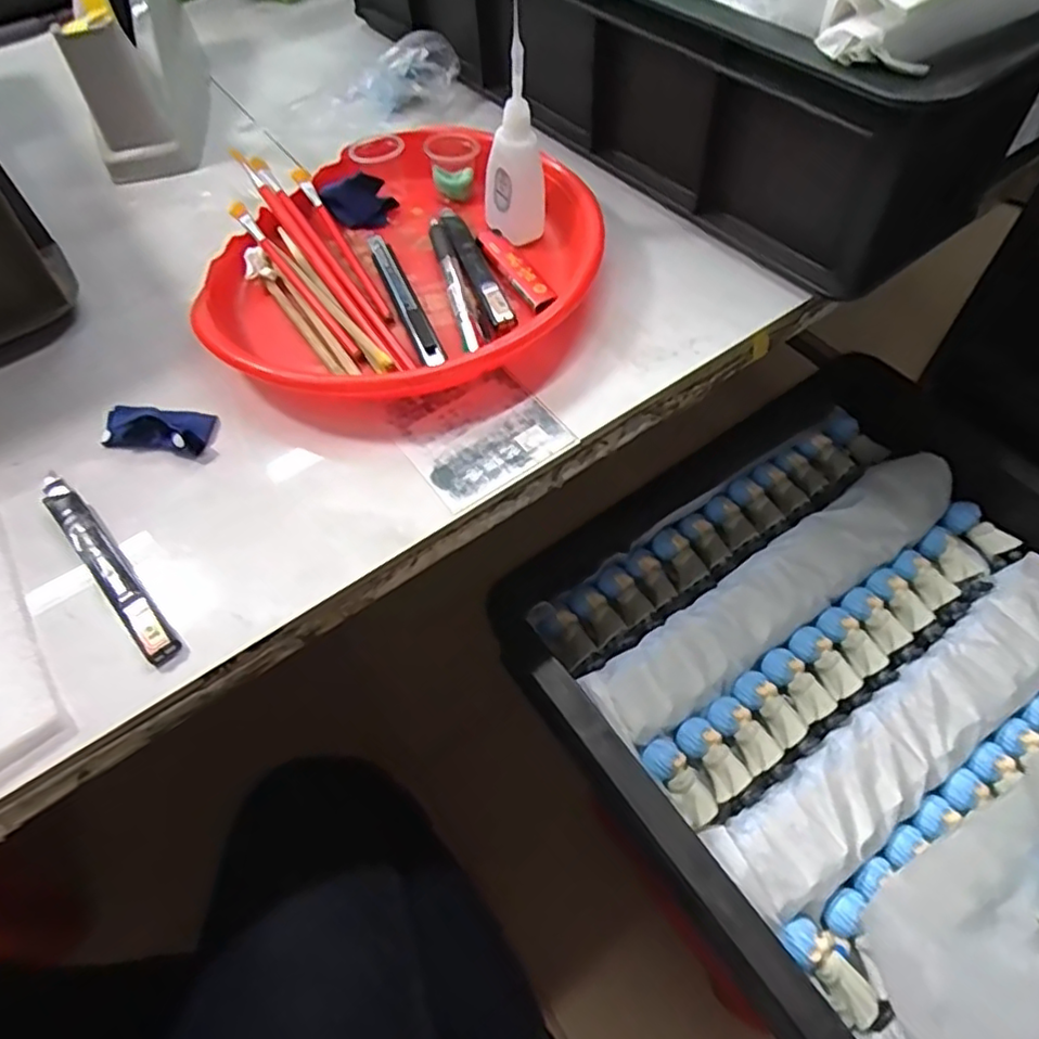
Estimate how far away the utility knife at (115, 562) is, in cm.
33.5
